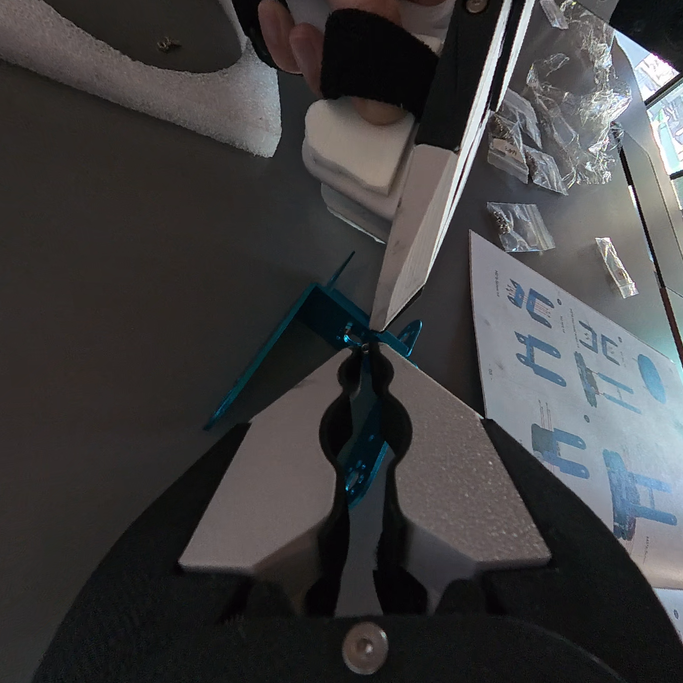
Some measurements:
What's the distance from my viewpoint to the point at <464, 93>, in cm? Roughly is fine.
12 cm
Report the depth value at the point at <677, 343>. (in cm) Roughly is fine.
39 cm
Given the point at <638, 520> and the point at <658, 255>, return the one closer to the camera.
The point at <638, 520>
distance the point at <221, 584> and the point at <392, 483>
(in cm) Roughly is fine.
4 cm
The point at <14, 262> and the point at <392, 483>: which is further from the camera?
The point at <14, 262>
